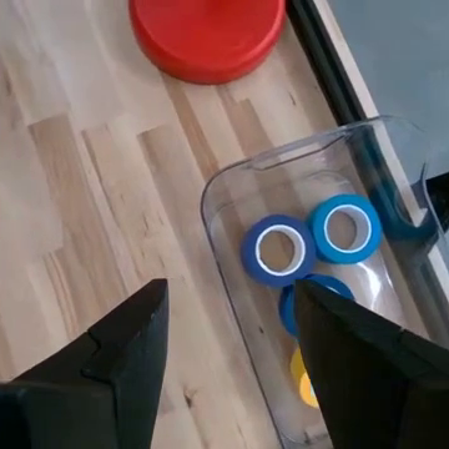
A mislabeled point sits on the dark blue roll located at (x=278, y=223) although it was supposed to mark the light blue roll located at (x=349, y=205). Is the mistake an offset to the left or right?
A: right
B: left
B

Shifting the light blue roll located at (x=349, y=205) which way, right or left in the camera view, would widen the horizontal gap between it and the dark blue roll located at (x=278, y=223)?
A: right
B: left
A

